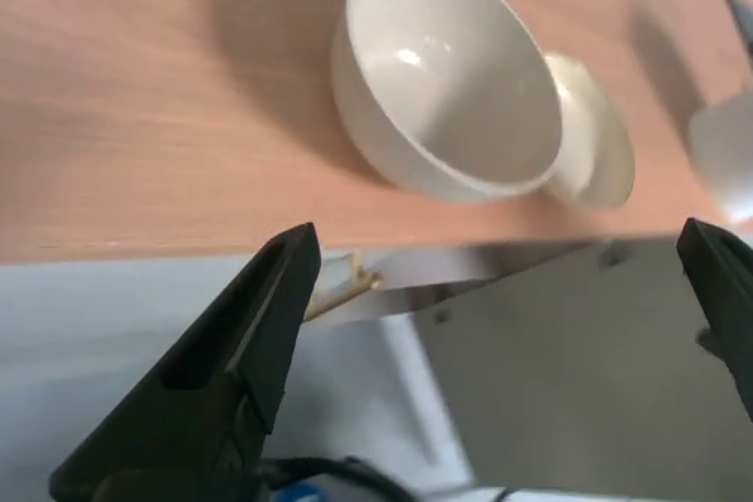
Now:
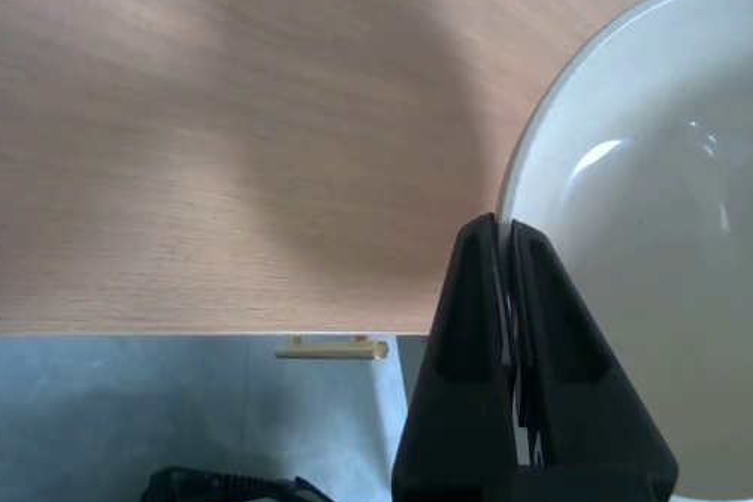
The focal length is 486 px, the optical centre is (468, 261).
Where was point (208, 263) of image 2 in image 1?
[249, 197]
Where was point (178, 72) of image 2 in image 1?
[208, 90]
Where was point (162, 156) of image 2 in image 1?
[210, 139]
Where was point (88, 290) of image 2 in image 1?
[189, 215]
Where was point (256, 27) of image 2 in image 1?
[246, 55]
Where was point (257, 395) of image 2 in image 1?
[297, 397]
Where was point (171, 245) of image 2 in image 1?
[226, 189]
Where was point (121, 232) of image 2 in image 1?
[198, 183]
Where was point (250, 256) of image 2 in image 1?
[272, 191]
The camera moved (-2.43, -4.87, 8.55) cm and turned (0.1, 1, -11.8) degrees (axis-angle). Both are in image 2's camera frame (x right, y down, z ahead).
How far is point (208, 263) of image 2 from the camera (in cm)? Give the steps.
Same point in image 1: (249, 197)
Lens distortion: small
Corrected for the turn = (249, 197) rotated by (-0.1, -1, 11.8) degrees = (257, 153)
Shift in y = 153 - 263 = -110 px
Pixels from centre = 153 - 261 = -108 px
Depth = (focal length × move down - pixels from centre × move ahead) / shift = (486 × (-4.87) - (-108) × 8.55) / (-110) = (-2366.82 - (-923.4)) / (-110) = -1443.42 / (-110) = 13.1 cm
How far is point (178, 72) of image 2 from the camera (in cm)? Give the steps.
Same point in image 1: (208, 90)
Lens distortion: small
Corrected for the turn = (208, 90) rotated by (-0.1, -1, 11.8) degrees = (238, 39)
Shift in x = 238 - 178 = 60 px
Pixels from centre = 238 - 468 = -230 px
Depth = (focal length × move right - pixels from centre × move ahead) / shift = (486 × (-2.43) - (-230) × 8.55) / 60 = (-1180.98 - (-1966.5)) / 60 = 785.52 / 60 = 13.1 cm
